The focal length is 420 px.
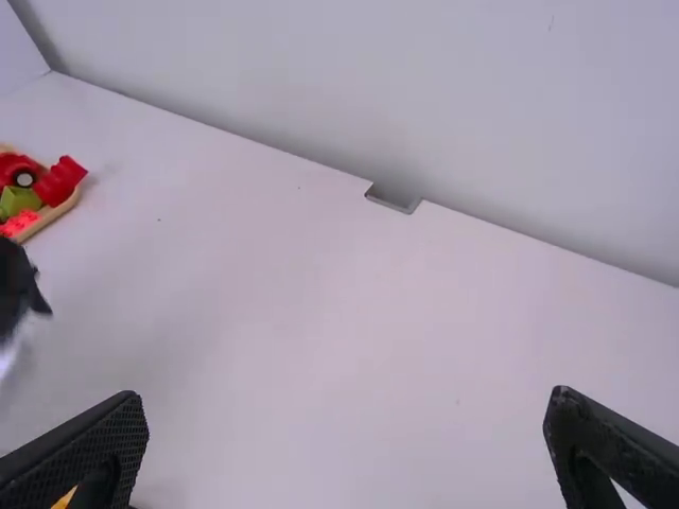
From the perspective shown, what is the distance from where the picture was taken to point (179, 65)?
1.978ft

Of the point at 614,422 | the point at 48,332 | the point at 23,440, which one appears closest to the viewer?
the point at 614,422

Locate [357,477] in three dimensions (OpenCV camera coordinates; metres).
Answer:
(0.012, 0.162, 0.306)

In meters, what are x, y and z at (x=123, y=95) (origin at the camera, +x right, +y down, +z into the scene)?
(-0.373, -0.281, 0.709)

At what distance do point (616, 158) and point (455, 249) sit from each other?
0.16 metres

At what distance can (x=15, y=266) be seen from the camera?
0.860 ft

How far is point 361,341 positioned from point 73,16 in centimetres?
71.3

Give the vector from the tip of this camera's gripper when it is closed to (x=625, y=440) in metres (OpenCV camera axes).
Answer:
(0.046, -0.005, -0.027)

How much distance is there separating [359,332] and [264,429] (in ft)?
0.38

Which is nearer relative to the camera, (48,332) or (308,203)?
(48,332)

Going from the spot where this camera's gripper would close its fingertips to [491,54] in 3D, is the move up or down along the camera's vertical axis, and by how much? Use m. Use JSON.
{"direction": "up", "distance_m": 0.212}

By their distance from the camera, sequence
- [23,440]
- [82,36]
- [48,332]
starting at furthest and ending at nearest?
[82,36], [48,332], [23,440]

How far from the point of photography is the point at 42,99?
2.359ft

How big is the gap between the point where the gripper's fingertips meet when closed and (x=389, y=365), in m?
0.28

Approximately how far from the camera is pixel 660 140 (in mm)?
331

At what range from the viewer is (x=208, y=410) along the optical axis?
13.63 inches

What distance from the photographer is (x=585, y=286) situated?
39.8 centimetres

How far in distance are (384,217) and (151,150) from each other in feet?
1.19

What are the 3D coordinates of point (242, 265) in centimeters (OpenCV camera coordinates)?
(-10.5, 0.7, 44.4)

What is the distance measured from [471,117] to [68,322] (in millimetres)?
450

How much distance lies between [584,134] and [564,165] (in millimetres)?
36

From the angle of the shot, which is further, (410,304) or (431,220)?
(431,220)

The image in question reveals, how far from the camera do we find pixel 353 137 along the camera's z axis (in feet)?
1.68

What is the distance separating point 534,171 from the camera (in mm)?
409

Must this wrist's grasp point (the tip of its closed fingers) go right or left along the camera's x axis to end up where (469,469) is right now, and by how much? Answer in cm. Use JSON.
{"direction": "right", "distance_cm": 9.4}

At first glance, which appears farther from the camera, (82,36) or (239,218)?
(82,36)

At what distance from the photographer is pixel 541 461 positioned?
11.94 inches
